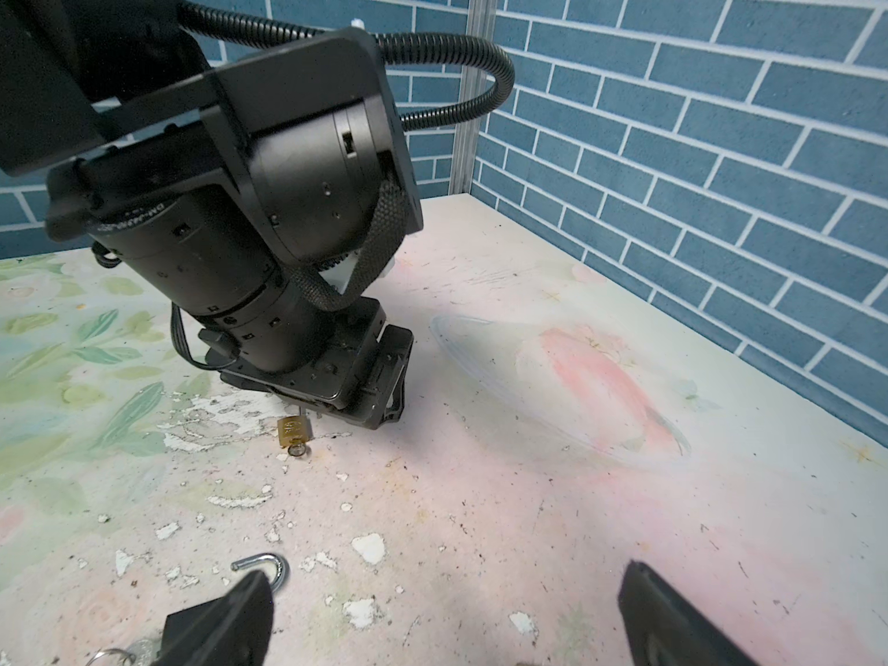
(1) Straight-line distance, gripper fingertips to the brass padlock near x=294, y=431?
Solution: about 22.8 centimeters
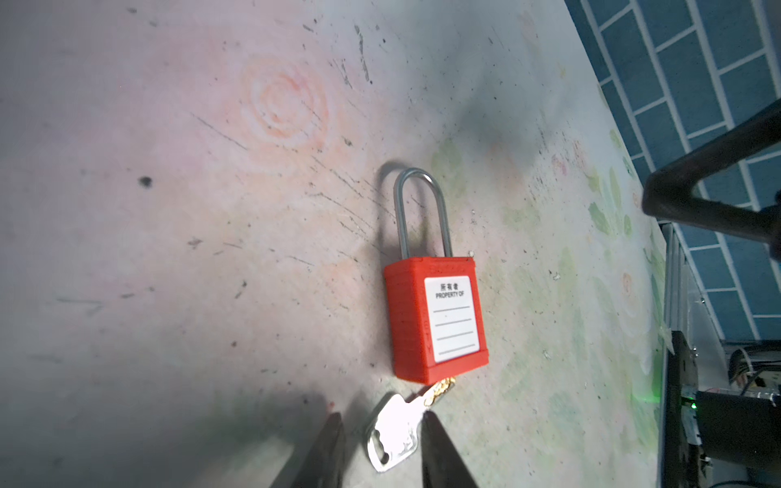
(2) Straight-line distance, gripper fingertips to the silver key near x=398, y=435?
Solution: about 2.3 centimeters
